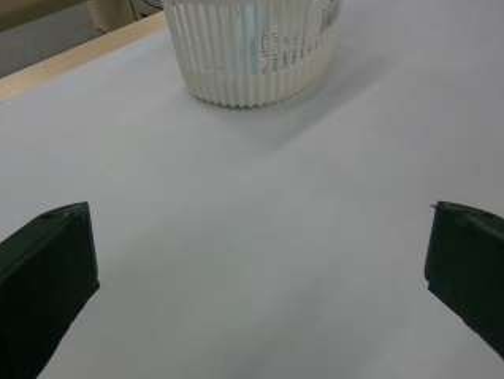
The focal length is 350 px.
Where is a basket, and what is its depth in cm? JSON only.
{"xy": [254, 46], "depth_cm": 23.7}
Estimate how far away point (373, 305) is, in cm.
17.2
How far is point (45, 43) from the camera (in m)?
1.978
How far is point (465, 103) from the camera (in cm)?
26.7
